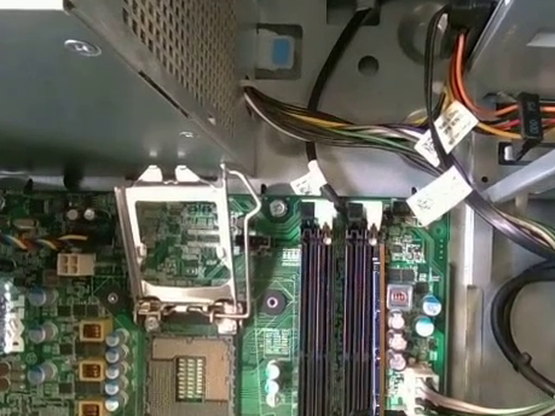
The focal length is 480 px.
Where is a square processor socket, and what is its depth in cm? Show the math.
Location: (191, 369)
Edge pixels: (148, 379), (233, 381)
Span in the image = sqrt((233 - 148)^2 + (381 - 379)^2) = 85 px
Real span: about 4.0 cm
Depth = focal length * real span / span in the image = 480 * 4.0 / 85 = 22.6 cm
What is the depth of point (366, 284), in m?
0.215
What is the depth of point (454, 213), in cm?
22.9
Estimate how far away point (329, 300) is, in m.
0.217
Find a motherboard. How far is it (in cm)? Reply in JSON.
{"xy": [108, 402], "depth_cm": 21.5}
